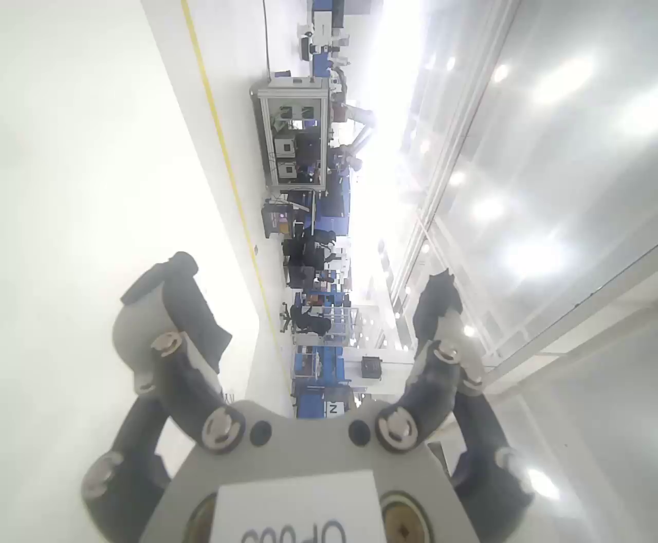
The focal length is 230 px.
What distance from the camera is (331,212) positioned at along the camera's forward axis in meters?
3.487

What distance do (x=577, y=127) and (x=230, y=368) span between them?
618.8 centimetres

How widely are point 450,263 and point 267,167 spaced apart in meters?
6.009

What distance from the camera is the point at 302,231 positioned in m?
4.696

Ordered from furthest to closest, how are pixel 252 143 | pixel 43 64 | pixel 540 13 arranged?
pixel 540 13 > pixel 252 143 > pixel 43 64

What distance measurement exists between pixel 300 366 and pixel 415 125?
25.642ft

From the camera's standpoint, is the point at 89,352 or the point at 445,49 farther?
the point at 445,49

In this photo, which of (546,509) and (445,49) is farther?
(445,49)

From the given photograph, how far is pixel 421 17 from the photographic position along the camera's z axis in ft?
17.231

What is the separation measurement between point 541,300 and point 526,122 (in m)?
3.621

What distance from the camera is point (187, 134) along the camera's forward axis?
1.452 feet

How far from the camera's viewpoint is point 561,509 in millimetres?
4411

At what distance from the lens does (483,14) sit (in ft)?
16.749

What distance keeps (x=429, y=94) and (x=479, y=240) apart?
13.689 ft

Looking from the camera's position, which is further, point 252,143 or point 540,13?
point 540,13

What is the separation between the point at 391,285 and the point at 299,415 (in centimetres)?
505.3

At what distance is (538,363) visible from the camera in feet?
17.178

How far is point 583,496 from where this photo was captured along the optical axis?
4.185 m

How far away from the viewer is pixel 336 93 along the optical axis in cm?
378.3

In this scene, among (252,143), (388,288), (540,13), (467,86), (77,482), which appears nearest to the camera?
(77,482)

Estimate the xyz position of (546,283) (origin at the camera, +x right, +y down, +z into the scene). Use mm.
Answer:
(4620, 270, 4602)

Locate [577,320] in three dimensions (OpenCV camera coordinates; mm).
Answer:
(4846, 946, 4256)

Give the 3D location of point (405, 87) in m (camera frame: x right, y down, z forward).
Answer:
(2.309, -4.695, 5.925)
